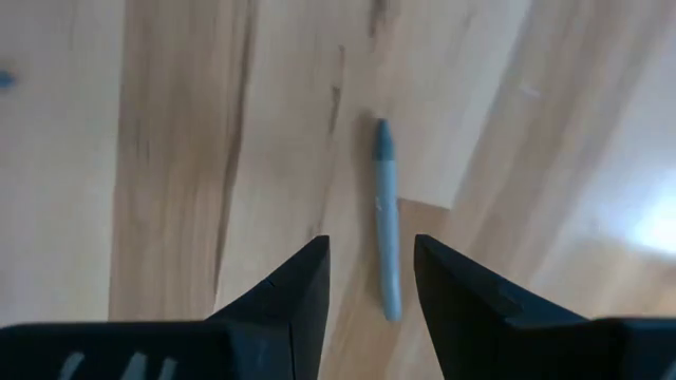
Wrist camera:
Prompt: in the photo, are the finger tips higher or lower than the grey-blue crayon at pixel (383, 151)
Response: Lower.

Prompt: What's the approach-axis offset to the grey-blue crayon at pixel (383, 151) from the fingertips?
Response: 3.3 cm.

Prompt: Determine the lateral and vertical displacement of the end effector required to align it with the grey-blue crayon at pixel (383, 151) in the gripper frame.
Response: 0.4 cm to the right, 2.4 cm up.

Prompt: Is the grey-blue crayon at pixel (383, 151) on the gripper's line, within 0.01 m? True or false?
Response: False.

